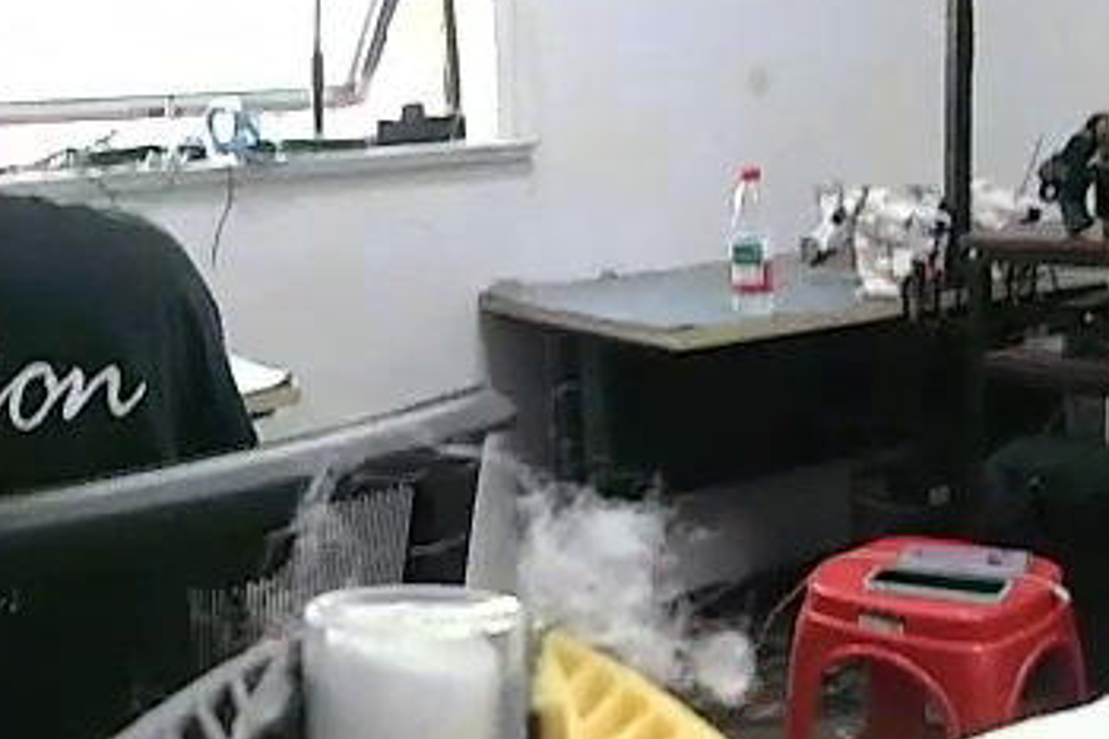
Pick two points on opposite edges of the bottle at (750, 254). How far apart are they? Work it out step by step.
True size ≈ 20.5 cm
Edges: (746, 169), (753, 315)
Size in pixels = √((753 - 746)² + (315 - 169)²) = 146 px
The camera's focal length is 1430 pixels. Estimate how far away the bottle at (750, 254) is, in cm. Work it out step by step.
Depth = focal length · true size / size in pixels = 1430 · 20.5 / 146 = 200.8 cm
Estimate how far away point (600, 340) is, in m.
2.153
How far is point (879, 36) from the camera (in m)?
2.575
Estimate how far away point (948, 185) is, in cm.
208.4
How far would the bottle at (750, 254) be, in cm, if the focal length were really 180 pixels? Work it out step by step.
Depth = focal length · true size / size in pixels = 180 · 20.5 / 146 = 25.3 cm
